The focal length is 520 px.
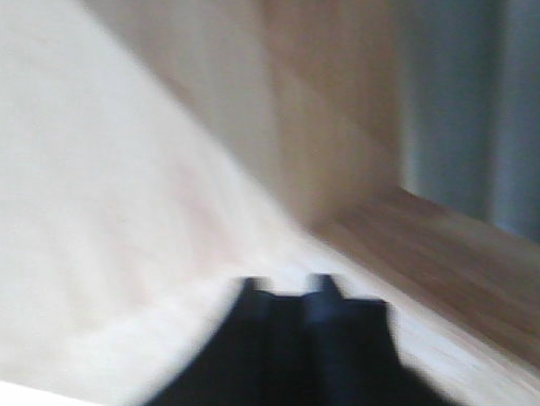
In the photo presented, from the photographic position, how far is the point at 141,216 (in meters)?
0.300

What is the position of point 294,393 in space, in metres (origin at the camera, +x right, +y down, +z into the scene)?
(0.003, 0.026, 0.074)

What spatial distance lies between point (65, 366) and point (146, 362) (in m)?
0.043

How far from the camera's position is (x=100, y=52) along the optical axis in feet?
0.851

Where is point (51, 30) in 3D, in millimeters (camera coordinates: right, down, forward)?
(-100, -79, 244)

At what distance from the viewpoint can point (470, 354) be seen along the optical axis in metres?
0.257

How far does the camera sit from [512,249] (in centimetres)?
33.4

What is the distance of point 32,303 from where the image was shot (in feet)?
0.925

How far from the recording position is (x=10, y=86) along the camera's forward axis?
0.797ft

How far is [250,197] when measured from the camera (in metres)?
0.340

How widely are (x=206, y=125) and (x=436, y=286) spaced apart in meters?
0.165

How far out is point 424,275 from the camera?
321 mm

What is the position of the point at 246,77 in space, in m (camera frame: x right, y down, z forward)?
(-0.014, -0.075, 0.309)

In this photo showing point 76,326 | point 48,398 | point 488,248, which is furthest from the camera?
point 488,248

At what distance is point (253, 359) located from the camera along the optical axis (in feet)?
0.266

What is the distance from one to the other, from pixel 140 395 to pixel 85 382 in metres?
0.030

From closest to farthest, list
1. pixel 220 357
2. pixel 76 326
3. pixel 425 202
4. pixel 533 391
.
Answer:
pixel 220 357, pixel 533 391, pixel 76 326, pixel 425 202

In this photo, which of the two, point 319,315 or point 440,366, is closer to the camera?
point 319,315

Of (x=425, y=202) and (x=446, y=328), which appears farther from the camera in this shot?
(x=425, y=202)

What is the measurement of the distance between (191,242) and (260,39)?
12.9 centimetres

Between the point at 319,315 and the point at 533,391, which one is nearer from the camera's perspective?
the point at 319,315

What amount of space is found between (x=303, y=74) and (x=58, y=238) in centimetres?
17.3

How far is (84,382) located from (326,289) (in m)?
0.149
